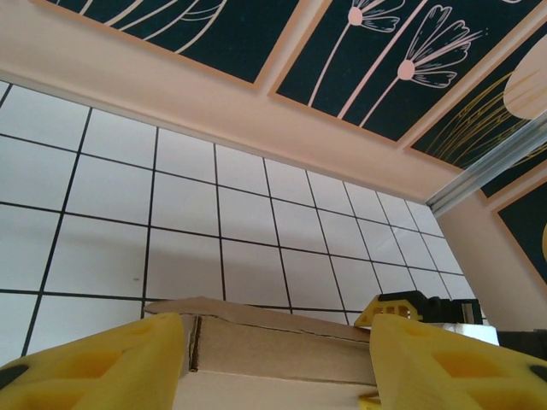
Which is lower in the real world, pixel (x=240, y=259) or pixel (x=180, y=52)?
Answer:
pixel (x=240, y=259)
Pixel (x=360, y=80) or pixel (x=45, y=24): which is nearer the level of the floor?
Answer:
pixel (x=45, y=24)
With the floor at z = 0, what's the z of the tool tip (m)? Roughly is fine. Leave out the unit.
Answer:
0.30
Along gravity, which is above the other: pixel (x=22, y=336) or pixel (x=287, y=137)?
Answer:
pixel (x=287, y=137)
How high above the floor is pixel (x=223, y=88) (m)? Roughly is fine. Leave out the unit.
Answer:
0.08
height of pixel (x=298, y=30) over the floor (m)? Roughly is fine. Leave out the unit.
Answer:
0.22
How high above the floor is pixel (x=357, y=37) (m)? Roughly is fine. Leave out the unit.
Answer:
0.25
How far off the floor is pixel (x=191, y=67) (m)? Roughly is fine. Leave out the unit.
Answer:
0.10
